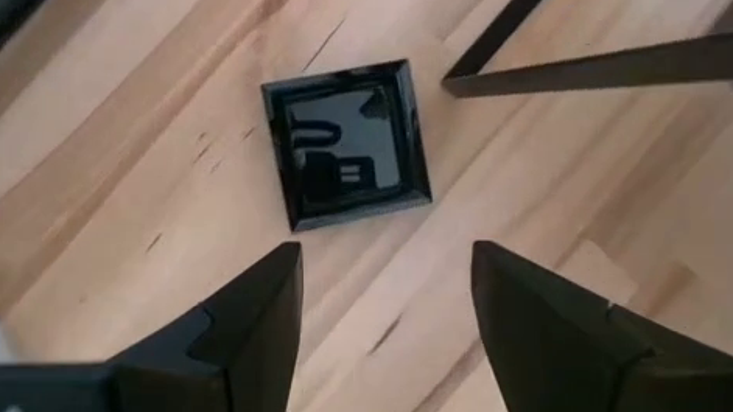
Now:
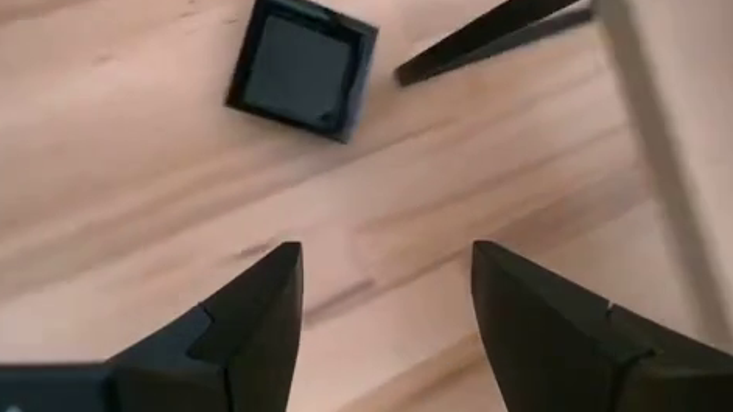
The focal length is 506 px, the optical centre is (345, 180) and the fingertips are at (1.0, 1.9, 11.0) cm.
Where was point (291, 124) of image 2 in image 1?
[362, 205]
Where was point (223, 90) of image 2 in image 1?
[282, 210]
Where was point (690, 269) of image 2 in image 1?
out of view
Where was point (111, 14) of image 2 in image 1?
[135, 194]
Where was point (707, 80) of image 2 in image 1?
out of view
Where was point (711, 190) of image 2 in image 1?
out of view
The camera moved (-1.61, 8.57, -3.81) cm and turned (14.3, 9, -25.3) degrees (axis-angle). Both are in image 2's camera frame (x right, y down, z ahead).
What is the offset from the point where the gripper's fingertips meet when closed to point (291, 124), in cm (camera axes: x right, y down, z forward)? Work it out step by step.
In image 1: (362, 205)
Lens distortion: small
Corrected for the turn = (362, 205) rotated by (-14.3, -9, 25.3) degrees = (242, 320)
Shift in y = 320 - 124 = 196 px
Pixels from centre = 320 - 180 = 140 px
Depth = (focal length * move down - pixels from centre * move ahead) / shift = (506 * 8.57 - 140 * (-3.81)) / 196 = (4336.42 - (-533.4)) / 196 = 4869.82 / 196 = 24.8 cm
Right of the camera = (x - centre x) * depth / focal length = (291 - 345) * 24.8 / 506 = -2.6 cm
Down from the camera = (y - centre y) * depth / focal length = (124 - 180) * 24.8 / 506 = -2.7 cm
Offset = (right, down, depth) - fingertips = (-2.6, -2.7, 24.8) - (1.0, 1.9, 11.0) = (-3.6, -4.6, 13.8) cm
Between the fingers? no
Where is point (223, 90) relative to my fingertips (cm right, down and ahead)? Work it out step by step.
In image 1: (282, 210)
Lens distortion: small
Corrected for the turn = (282, 210) rotated by (-14.3, -9, 25.3) degrees = (161, 290)
Shift in y = 290 - 90 = 200 px
Pixels from centre = 290 - 180 = 110 px
Depth = (focal length * move down - pixels from centre * move ahead) / shift = (506 * 8.57 - 110 * (-3.81)) / 200 = (4336.42 - (-419.1)) / 200 = 4755.52 / 200 = 23.8 cm
Right of the camera = (x - centre x) * depth / focal length = (223 - 345) * 23.8 / 506 = -5.7 cm
Down from the camera = (y - centre y) * depth / focal length = (90 - 180) * 23.8 / 506 = -4.2 cm
Offset = (right, down, depth) - fingertips = (-5.7, -4.2, 23.8) - (1.0, 1.9, 11.0) = (-6.7, -6.1, 12.8) cm
Between the fingers? no
